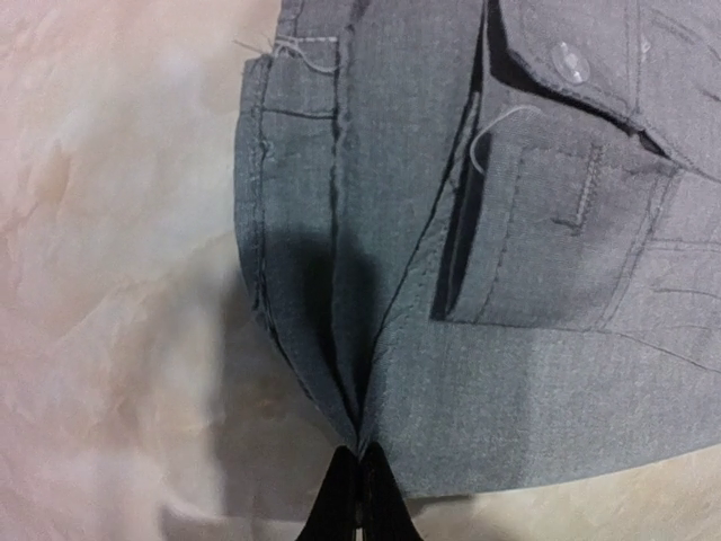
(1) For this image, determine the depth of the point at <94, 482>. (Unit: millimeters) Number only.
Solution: 96
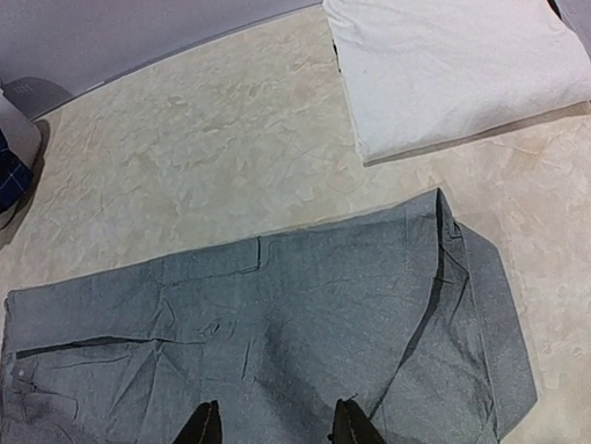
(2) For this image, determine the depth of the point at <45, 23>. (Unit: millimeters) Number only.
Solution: 520
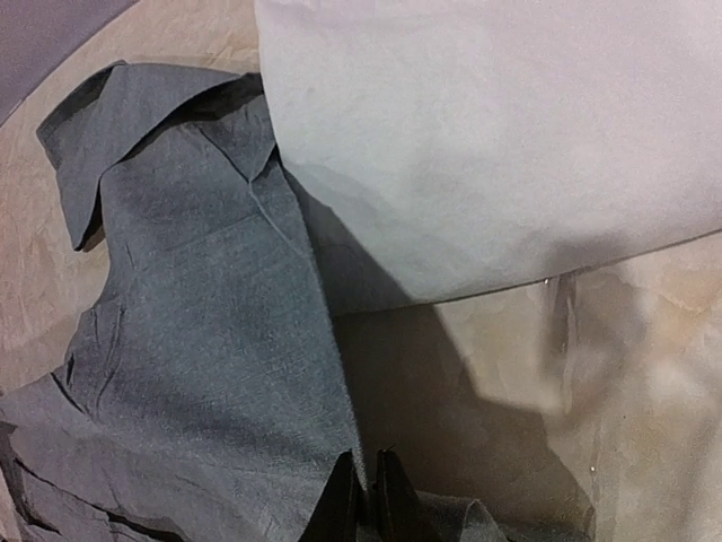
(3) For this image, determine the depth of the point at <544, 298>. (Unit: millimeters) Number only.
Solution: 147
